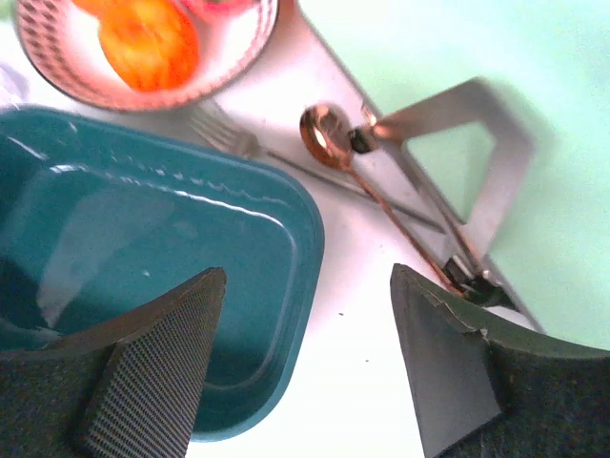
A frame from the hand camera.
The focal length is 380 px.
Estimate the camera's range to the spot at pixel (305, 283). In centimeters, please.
23.3 centimeters.
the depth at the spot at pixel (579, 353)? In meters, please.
0.060 meters.
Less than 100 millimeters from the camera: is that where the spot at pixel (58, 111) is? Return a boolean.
False
